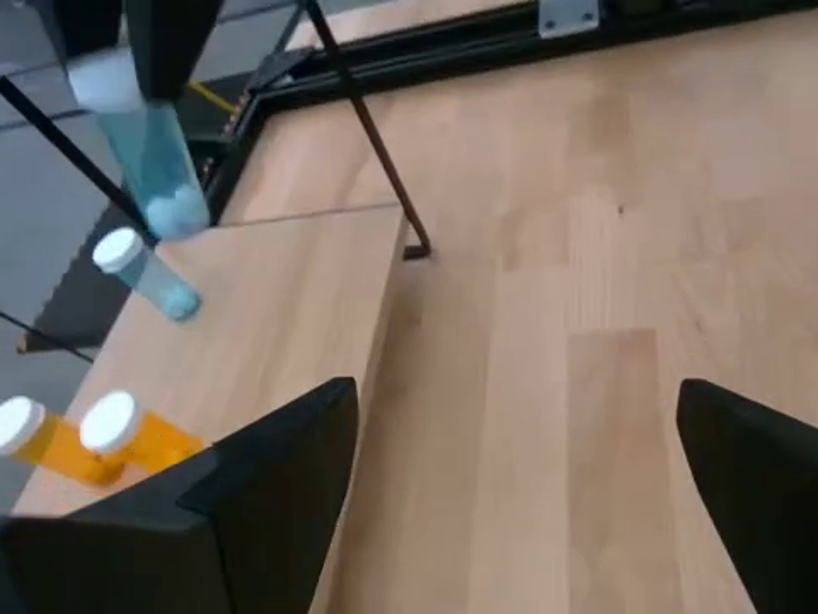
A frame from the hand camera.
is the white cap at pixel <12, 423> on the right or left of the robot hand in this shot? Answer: left
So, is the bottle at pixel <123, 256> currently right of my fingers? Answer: no
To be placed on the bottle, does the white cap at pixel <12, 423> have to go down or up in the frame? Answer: up
